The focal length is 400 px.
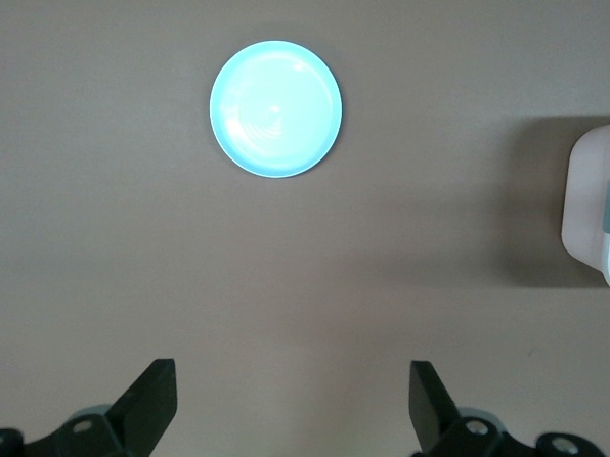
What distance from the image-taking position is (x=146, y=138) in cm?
59.1

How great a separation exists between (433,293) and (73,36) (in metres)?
0.650

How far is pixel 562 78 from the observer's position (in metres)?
0.550

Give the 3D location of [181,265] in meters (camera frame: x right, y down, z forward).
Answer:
(-0.191, 0.058, 0.622)

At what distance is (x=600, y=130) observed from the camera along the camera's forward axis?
0.500 meters

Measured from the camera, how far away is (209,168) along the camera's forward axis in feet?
1.951

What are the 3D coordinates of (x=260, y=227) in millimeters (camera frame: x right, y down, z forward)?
(-67, -1, 606)

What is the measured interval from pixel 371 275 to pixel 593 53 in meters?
0.445

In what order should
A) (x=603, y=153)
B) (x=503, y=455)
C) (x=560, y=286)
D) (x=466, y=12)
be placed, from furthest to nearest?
(x=560, y=286), (x=466, y=12), (x=603, y=153), (x=503, y=455)

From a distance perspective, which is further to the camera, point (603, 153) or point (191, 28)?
point (191, 28)

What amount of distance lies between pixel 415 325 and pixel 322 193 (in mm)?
255

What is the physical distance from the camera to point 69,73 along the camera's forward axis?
22.82 inches

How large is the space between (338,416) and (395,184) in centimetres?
39.4

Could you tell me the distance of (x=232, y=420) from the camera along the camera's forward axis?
2.182 feet

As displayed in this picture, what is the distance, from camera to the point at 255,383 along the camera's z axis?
65.1 cm

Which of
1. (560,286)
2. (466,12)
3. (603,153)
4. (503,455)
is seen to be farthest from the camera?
(560,286)

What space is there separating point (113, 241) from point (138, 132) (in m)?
0.173

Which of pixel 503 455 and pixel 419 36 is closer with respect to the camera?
pixel 503 455

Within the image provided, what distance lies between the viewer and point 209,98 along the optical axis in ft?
1.895

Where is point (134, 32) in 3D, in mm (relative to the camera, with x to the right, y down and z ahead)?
(-240, -277, 566)

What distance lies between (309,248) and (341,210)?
0.077 m

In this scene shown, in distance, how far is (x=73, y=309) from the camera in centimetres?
64.3

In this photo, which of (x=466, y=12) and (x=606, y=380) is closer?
(x=466, y=12)
